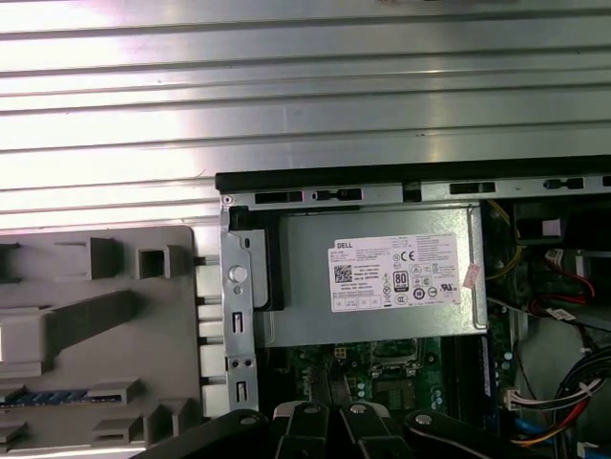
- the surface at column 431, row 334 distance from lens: 22.4 cm
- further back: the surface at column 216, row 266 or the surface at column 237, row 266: the surface at column 216, row 266
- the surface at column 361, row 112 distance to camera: 38.8 cm
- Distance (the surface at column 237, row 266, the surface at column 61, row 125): 30.2 cm
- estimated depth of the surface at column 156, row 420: 34.1 cm
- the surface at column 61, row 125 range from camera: 38.3 cm
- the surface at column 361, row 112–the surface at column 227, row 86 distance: 14.0 cm
